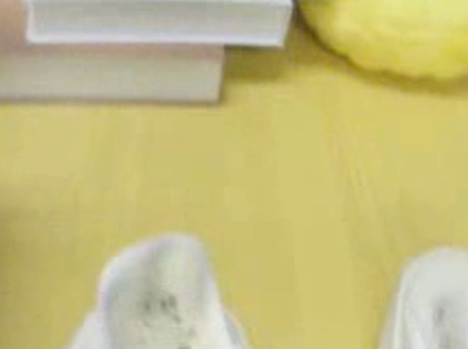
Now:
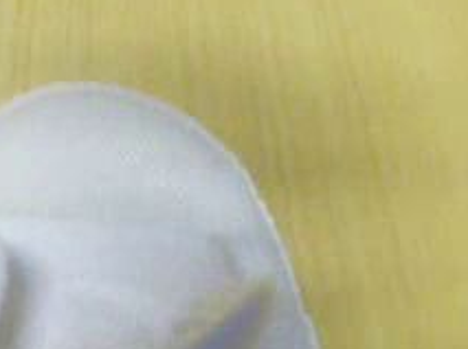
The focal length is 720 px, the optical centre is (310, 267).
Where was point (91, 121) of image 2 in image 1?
[463, 262]
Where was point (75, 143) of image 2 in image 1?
[461, 271]
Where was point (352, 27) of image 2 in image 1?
out of view
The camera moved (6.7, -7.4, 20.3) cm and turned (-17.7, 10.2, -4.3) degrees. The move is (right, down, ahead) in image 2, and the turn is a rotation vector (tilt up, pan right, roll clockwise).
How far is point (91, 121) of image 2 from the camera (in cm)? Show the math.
Match in image 1: (463, 262)
Lens distortion: too large to triangulate
Depth ≈ 15.1 cm
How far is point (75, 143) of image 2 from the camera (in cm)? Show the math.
Match in image 1: (461, 271)
Lens distortion: too large to triangulate
Depth ≈ 14.7 cm
